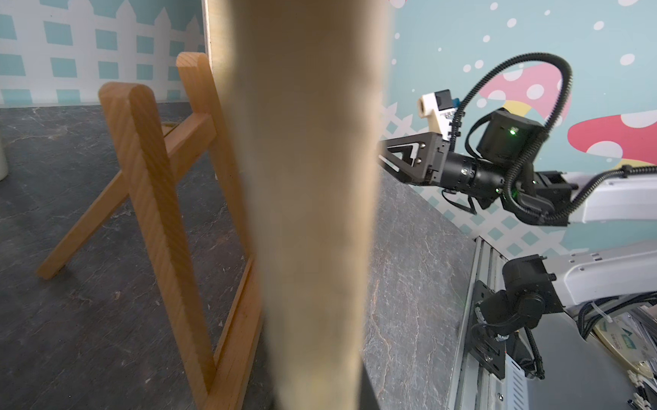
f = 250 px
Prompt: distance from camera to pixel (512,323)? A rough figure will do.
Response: About 43 cm.

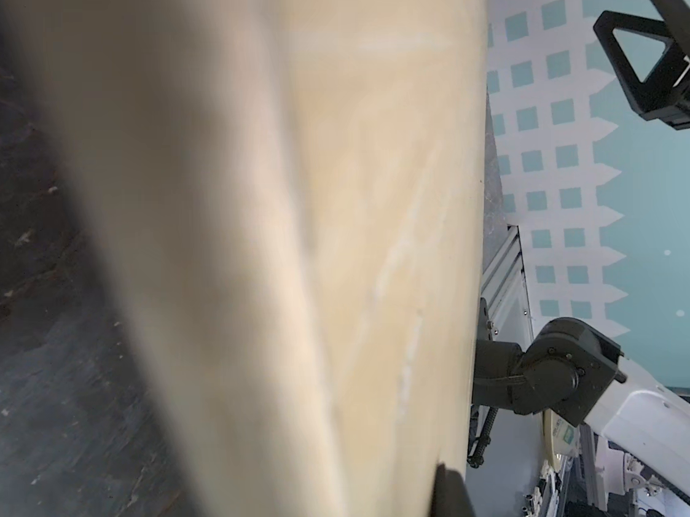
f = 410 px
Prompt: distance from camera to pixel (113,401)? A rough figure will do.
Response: About 17 cm.

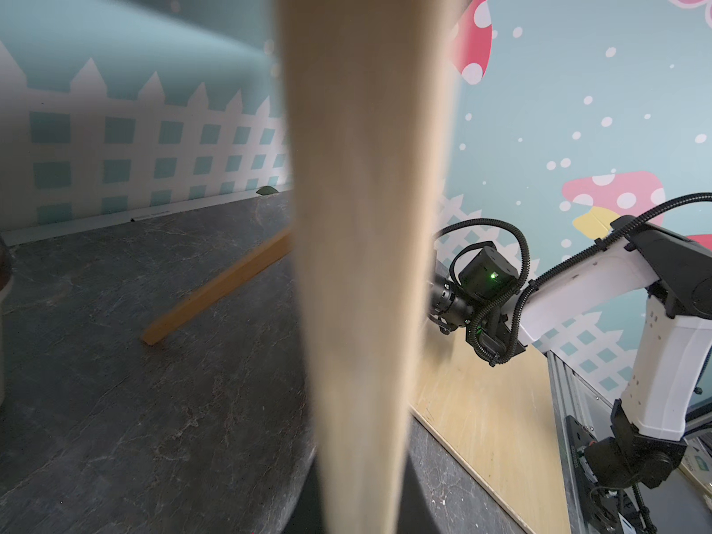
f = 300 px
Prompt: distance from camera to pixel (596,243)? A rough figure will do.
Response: About 36 cm.

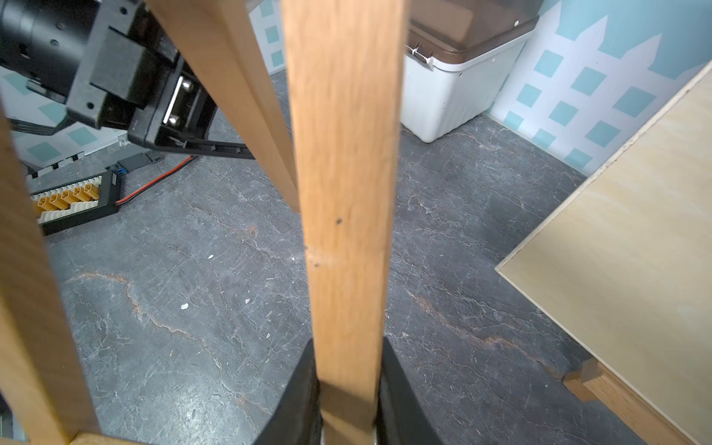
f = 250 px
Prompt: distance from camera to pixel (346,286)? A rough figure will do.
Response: About 6 cm.

